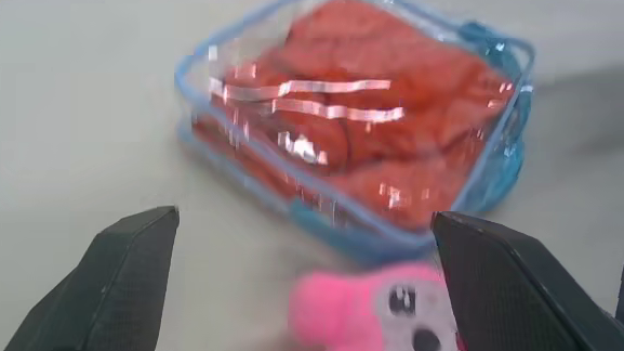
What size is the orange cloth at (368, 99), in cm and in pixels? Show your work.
Real size ≈ 16.0 cm
Edges: (280, 46), (474, 163)
Size in pixels = √((474 - 280)² + (163 - 46)²) = 227 px
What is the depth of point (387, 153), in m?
0.265
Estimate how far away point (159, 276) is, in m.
0.086
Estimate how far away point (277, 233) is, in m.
0.257
